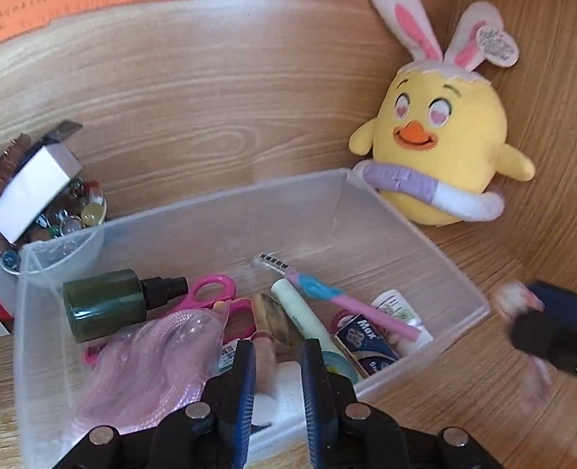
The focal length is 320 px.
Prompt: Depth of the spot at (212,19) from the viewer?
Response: Approximately 9.0 in.

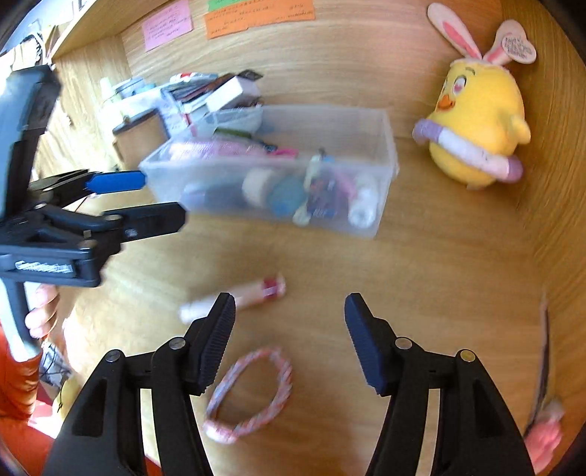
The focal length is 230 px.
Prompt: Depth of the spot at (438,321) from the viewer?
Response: Approximately 5.5 in.

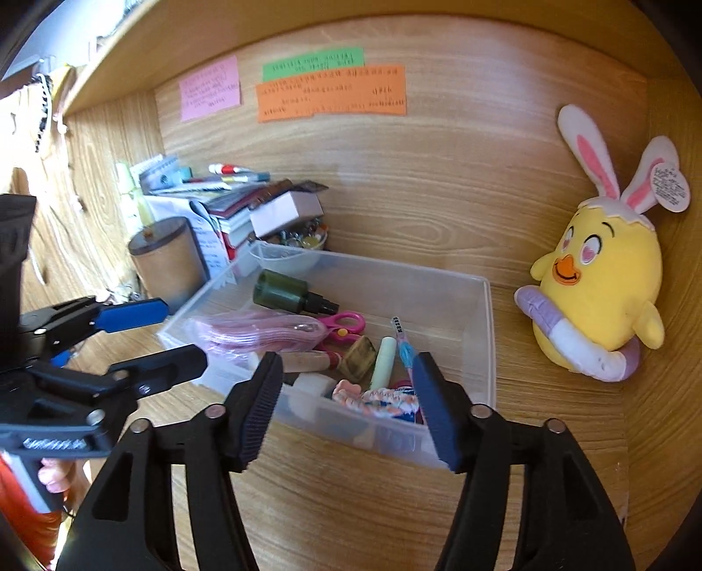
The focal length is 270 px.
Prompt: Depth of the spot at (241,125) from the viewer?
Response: Approximately 13.1 in.

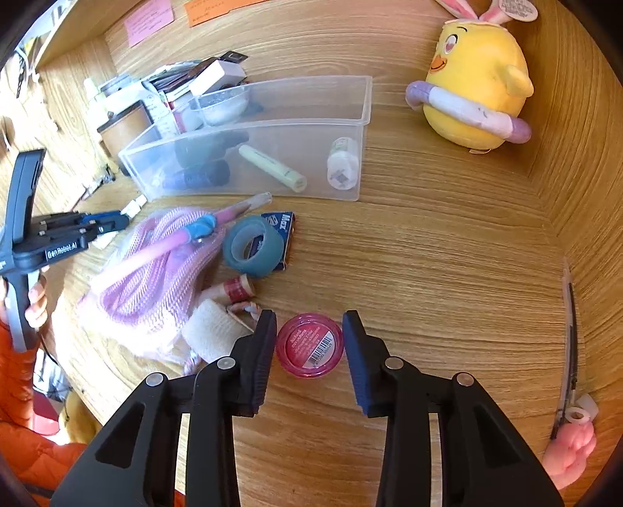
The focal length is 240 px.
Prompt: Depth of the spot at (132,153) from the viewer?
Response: Approximately 7.3 in.

